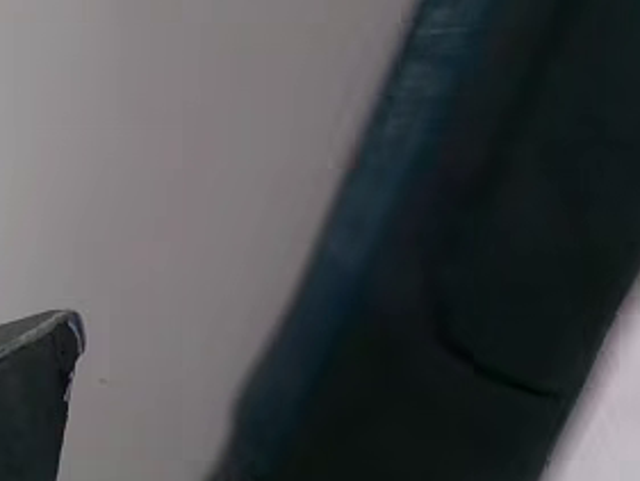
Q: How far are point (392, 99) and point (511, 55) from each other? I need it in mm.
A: It comes to 12 mm.
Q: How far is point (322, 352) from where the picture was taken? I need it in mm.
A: About 93 mm from the camera.
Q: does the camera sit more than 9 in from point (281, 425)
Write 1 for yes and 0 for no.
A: 0
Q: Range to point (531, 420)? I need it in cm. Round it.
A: Maybe 9 cm.
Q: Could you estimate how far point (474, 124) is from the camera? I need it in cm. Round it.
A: That's 9 cm.
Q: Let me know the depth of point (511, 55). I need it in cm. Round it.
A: Depth: 9 cm.
